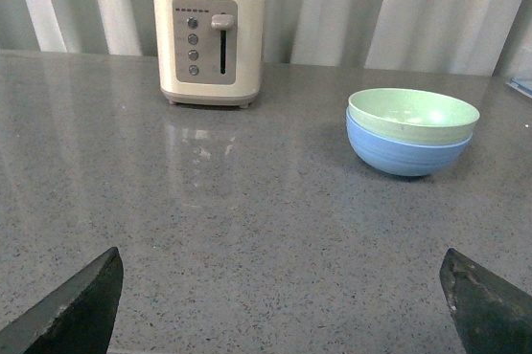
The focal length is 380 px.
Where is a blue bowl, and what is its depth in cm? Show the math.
Position in the image: (394, 157)
Endpoints: (348, 136), (454, 159)
Apparent size = √((454 - 348)² + (159 - 136)²) = 108 px
Physical size ≈ 10.9 cm
Distance = focal length × physical size / apparent size = 380 × 10.9 / 108 = 38.4 cm
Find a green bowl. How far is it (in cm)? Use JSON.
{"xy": [401, 114], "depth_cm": 47.1}
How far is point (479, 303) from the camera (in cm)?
8.5
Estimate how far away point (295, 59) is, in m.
0.795
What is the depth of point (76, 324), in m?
0.076
